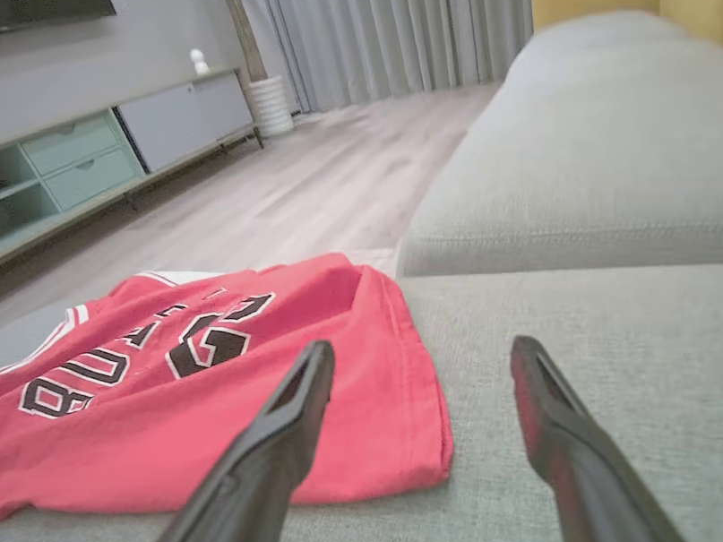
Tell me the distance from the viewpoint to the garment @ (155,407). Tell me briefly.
The garment @ (155,407) appears at a camera distance of 26.1 cm.
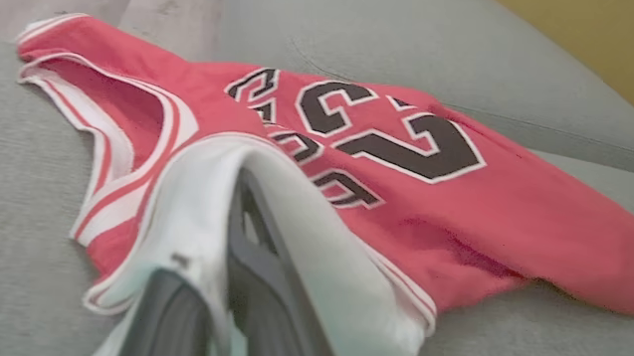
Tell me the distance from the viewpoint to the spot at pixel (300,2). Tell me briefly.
The spot at pixel (300,2) appears at a camera distance of 66.6 cm.
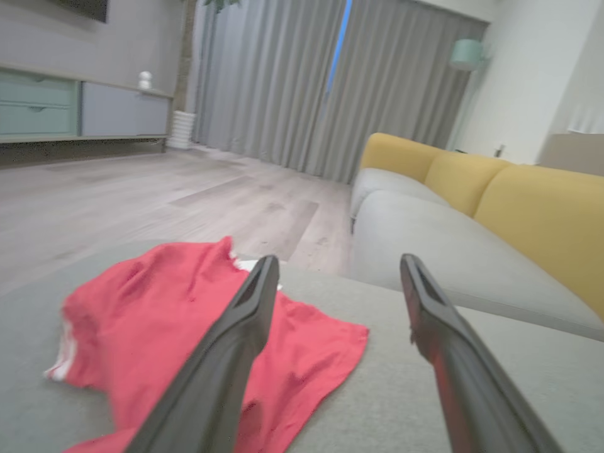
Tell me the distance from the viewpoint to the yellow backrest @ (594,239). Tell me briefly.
The yellow backrest @ (594,239) appears at a camera distance of 76.7 cm.
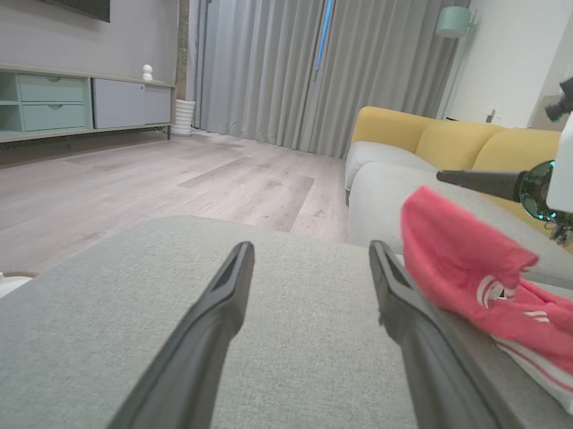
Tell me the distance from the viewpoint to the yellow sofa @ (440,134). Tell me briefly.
The yellow sofa @ (440,134) appears at a camera distance of 209.4 cm.
